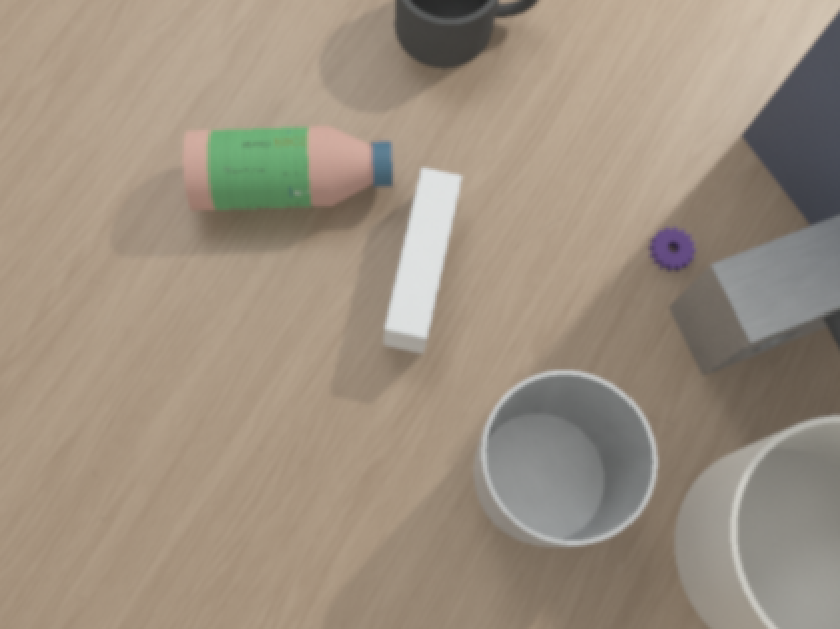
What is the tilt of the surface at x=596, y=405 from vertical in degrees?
Approximately 2°.
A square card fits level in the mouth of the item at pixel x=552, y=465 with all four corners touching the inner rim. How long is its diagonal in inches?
Approximately 3 in.
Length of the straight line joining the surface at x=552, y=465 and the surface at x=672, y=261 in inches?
Approximately 6 in.
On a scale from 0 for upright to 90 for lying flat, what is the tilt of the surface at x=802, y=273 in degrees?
Approximately 90°.
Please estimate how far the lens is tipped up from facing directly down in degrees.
Approximately 16°.
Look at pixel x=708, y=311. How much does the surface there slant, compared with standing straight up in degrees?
Approximately 0°.
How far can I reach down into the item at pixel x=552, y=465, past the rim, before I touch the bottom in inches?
Approximately 4 in.
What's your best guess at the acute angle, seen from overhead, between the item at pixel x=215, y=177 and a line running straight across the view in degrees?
Approximately 3°.
